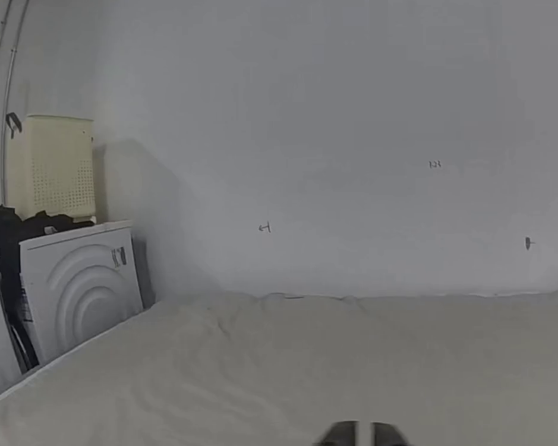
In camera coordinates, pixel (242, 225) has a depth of 1354mm.
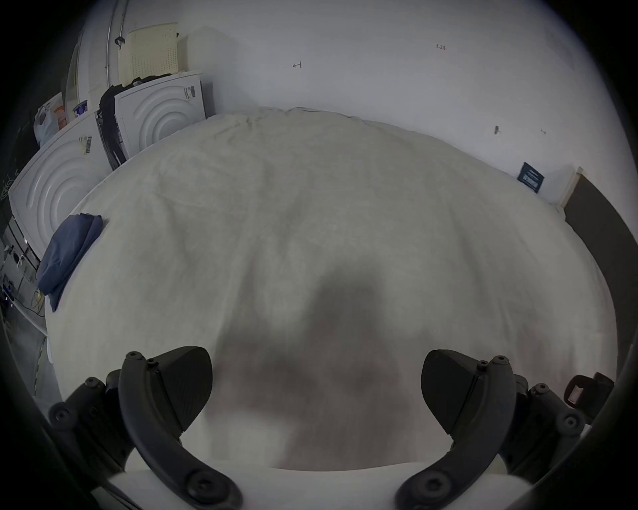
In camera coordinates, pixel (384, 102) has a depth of 629mm.
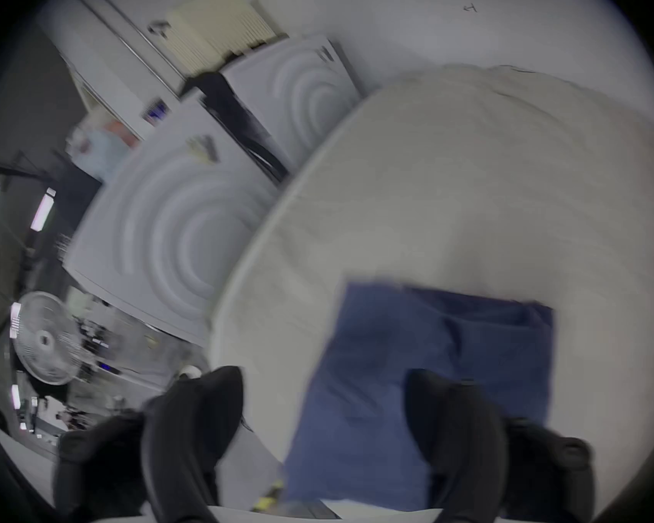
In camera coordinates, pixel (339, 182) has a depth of 384mm.
